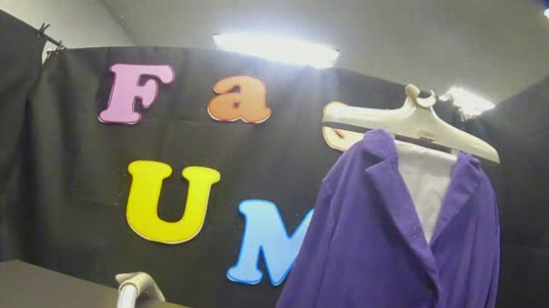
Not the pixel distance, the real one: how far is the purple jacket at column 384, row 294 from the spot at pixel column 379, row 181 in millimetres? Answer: 202 mm
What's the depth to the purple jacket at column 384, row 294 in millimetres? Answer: 485 mm
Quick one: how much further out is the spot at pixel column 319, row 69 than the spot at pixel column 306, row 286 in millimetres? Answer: 919 mm
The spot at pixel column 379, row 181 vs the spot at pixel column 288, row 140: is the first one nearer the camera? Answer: yes
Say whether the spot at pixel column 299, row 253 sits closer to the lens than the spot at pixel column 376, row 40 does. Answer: yes
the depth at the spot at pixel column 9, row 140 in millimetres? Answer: 934 mm
